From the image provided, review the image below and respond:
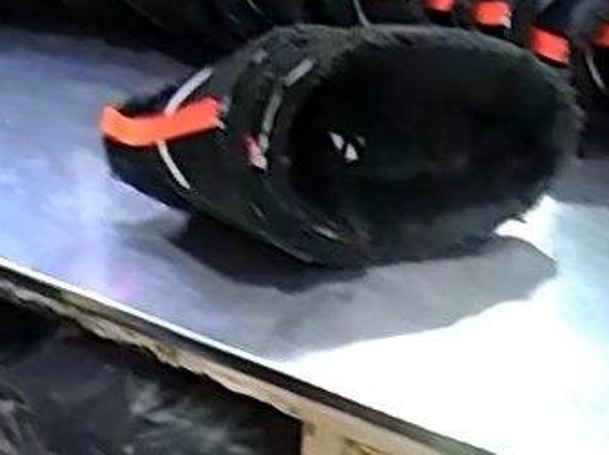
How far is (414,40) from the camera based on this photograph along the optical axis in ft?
1.940

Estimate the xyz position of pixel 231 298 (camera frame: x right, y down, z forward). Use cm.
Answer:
(-4.2, 4.1, 58.6)

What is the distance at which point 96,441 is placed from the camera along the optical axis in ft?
3.123

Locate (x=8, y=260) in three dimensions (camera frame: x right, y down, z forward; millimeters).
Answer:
(-173, 19, 606)

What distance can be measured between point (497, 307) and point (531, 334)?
27 mm

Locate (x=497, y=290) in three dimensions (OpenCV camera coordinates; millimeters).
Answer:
(115, 38, 603)

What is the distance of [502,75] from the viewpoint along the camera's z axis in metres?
0.609

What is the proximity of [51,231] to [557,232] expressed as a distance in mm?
322

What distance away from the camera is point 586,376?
0.549 metres

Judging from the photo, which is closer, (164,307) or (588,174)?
(164,307)

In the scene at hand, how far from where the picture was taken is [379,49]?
23.09 inches

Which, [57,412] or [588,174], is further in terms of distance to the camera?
[57,412]

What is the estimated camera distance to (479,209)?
62.7cm

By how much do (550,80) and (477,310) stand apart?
149 millimetres

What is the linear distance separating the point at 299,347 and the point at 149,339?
0.091 meters

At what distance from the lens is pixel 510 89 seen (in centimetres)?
61.4

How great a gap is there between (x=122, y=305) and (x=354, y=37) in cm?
20.0

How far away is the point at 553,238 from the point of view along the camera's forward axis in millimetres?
654

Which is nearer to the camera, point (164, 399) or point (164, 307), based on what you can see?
point (164, 307)

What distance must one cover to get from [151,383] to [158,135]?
39.5cm

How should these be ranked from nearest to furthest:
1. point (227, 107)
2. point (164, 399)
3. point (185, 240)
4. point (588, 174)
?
1. point (227, 107)
2. point (185, 240)
3. point (588, 174)
4. point (164, 399)

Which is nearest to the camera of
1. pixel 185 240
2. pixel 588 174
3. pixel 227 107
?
pixel 227 107

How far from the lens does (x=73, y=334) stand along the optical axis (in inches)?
38.01
